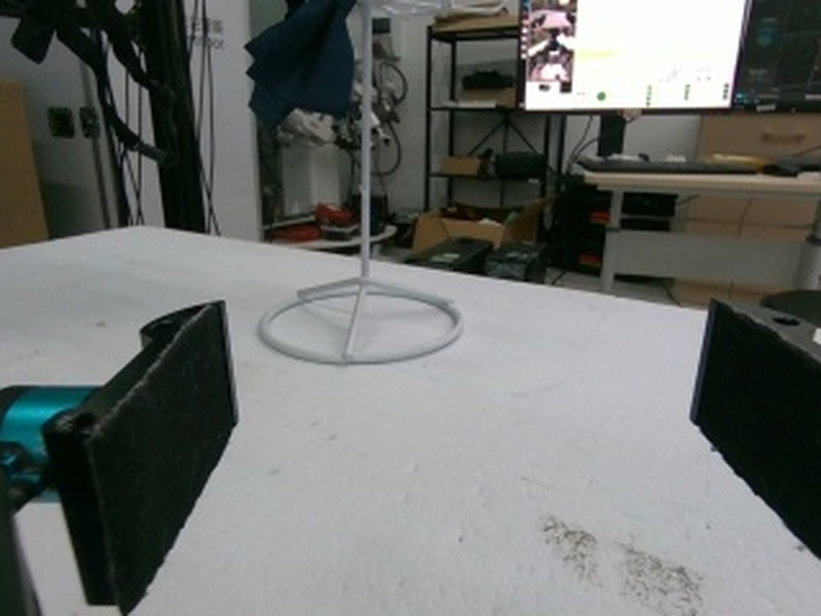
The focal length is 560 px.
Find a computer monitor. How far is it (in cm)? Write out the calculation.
Pixel: (614, 55)
Edge pixels: (519, 56), (737, 56)
Size in the image = 737 - 519 = 218 px
True size ≈ 58.7 cm
Depth = focal length × true size / size in the image = 560 × 58.7 / 218 = 150.8 cm
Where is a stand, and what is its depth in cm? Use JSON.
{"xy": [332, 288], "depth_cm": 41.1}
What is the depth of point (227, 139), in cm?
242.1
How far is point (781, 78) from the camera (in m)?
1.516
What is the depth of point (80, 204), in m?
2.232
